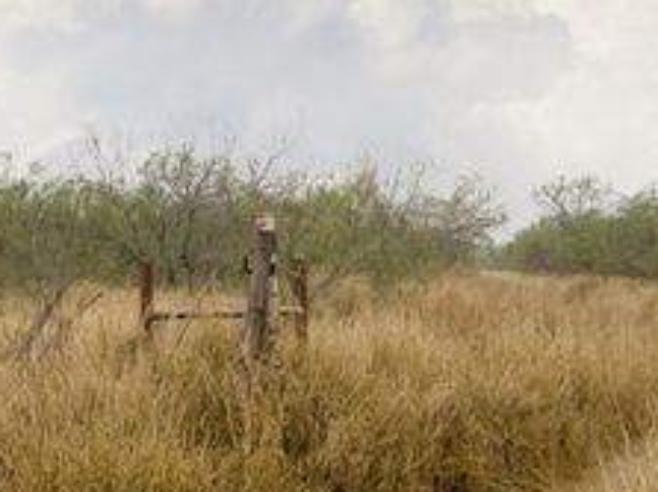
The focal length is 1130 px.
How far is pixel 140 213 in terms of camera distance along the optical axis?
75.1 feet

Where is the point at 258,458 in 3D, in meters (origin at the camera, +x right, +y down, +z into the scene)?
(-0.44, 1.33, 7.01)

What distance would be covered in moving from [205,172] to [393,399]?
15.2 m

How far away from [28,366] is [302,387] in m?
1.87

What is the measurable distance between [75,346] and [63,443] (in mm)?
1804

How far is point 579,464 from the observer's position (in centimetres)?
898

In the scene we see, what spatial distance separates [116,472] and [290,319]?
3.25 meters

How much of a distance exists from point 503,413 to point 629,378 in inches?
83.7

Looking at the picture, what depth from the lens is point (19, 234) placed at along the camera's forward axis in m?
24.1

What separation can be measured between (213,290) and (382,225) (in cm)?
344

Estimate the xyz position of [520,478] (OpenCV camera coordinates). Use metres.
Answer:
(1.48, 1.80, 8.50)

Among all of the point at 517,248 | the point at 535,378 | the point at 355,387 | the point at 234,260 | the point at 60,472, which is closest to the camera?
the point at 60,472

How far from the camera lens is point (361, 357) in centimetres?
844

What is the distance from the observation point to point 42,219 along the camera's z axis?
24102mm

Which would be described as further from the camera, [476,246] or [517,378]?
[476,246]

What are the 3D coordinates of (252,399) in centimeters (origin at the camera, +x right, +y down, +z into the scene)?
(-51, 105, 770)

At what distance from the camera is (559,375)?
9.65m

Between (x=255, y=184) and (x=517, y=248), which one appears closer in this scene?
(x=255, y=184)

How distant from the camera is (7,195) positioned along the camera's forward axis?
25.2 metres

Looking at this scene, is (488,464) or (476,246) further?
(476,246)

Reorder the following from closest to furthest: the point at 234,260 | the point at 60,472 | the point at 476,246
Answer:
1. the point at 60,472
2. the point at 234,260
3. the point at 476,246

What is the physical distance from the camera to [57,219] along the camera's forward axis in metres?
23.7

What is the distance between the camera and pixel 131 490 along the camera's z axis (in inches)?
252
